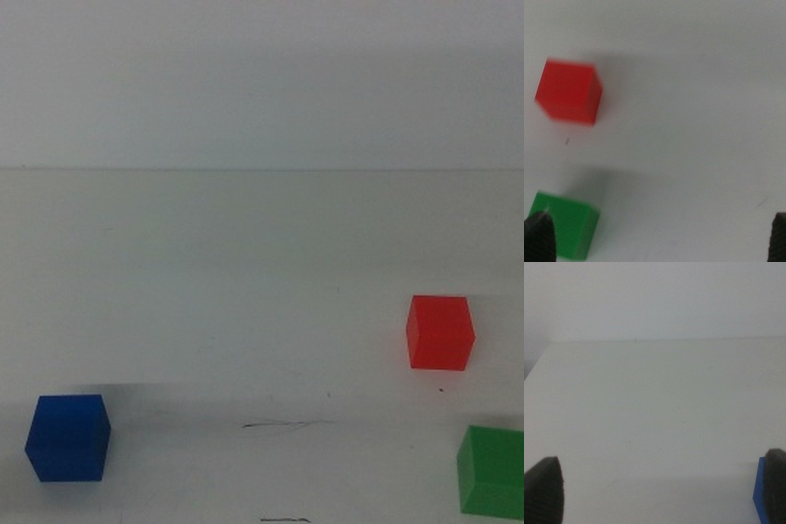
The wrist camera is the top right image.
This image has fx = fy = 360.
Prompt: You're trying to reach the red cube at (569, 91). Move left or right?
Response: Left.

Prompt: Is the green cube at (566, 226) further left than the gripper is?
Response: Yes.

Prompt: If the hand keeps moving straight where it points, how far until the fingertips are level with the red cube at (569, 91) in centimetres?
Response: 22.7 cm.

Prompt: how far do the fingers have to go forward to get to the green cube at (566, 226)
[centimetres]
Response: 15.5 cm.

